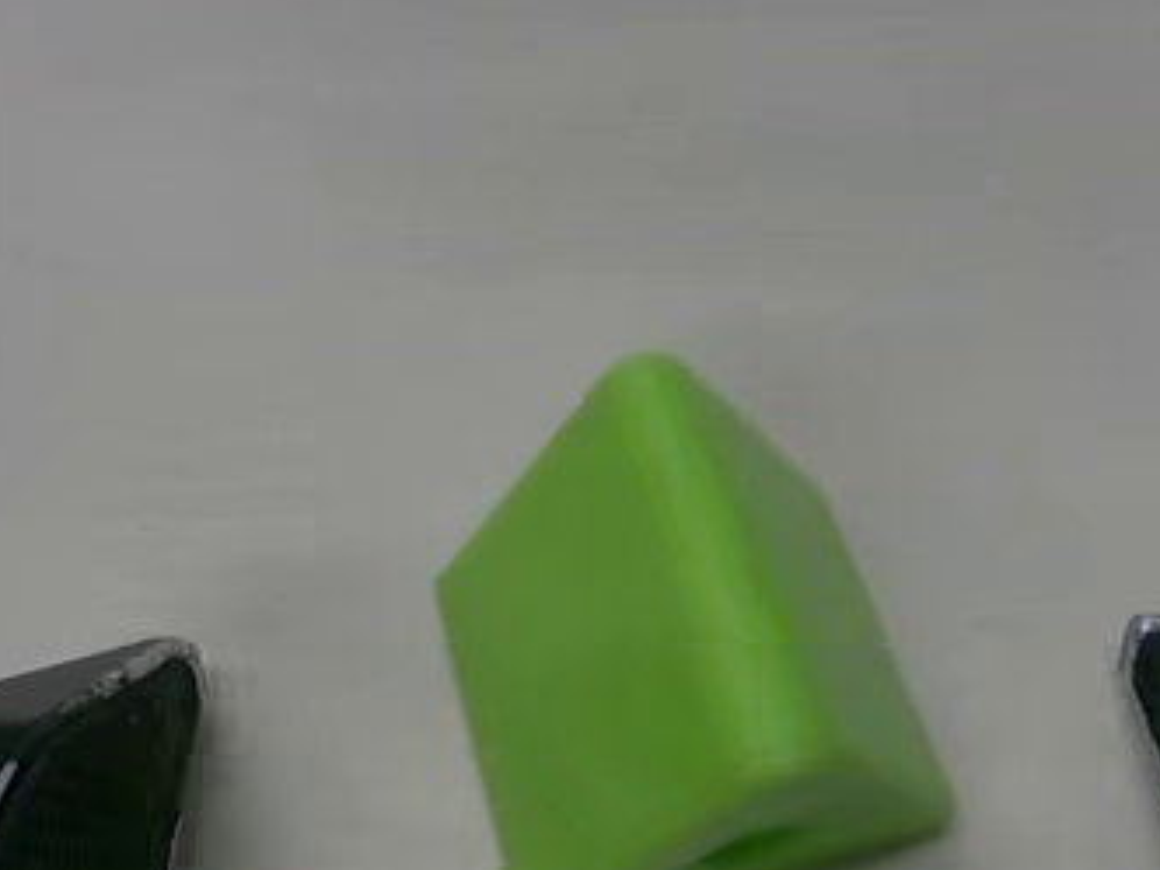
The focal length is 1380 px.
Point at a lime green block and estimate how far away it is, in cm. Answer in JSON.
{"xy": [686, 651], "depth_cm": 7.6}
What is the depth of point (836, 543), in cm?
10.1
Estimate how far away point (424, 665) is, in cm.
10.3
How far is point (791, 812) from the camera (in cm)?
7.9
